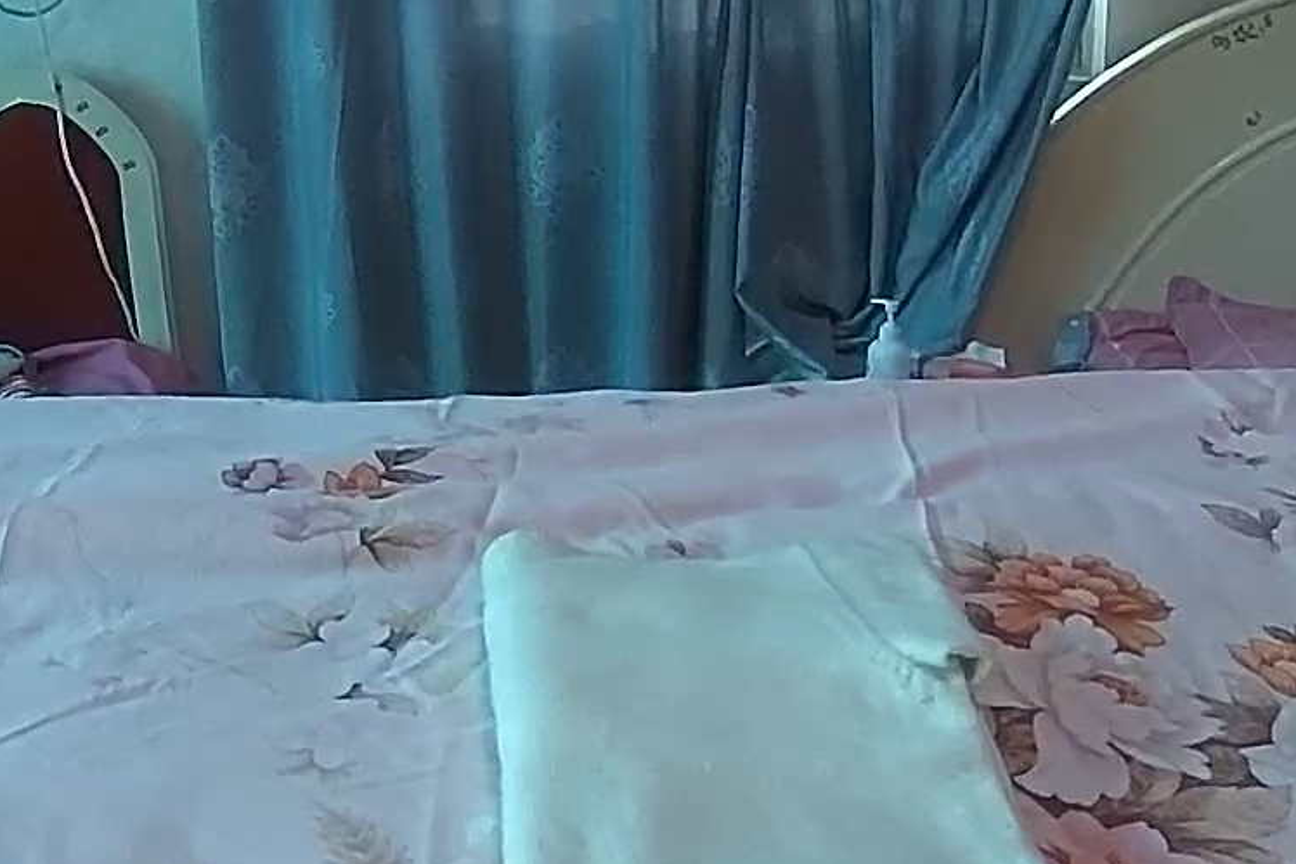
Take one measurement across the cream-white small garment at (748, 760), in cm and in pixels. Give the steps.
Real size ≈ 17.4 cm
Endpoints: (500, 777), (989, 745)
Size in the image = sqrt((989 - 500)^2 + (777 - 745)^2) = 490 px
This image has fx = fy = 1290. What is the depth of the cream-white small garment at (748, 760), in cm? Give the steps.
Depth = focal length * real size / size in the image = 1290 * 17.4 / 490 = 45.8 cm
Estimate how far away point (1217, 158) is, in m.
1.811
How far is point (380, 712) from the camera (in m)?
0.526
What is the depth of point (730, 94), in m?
1.718
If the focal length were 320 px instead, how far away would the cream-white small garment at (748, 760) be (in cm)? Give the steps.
Depth = focal length * real size / size in the image = 320 * 17.4 / 490 = 11.4 cm
